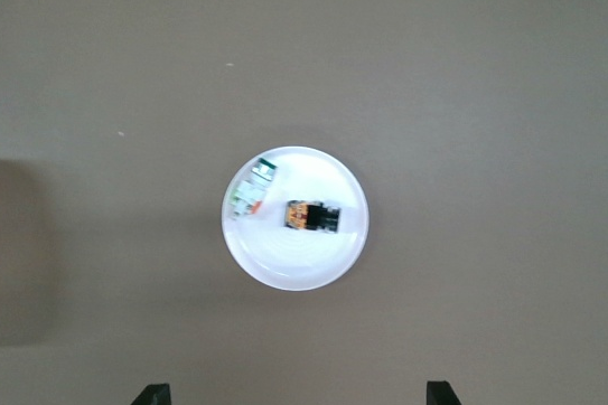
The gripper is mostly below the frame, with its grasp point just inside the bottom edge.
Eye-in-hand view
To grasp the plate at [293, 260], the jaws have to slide left.
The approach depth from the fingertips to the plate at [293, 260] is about 40.8 cm.
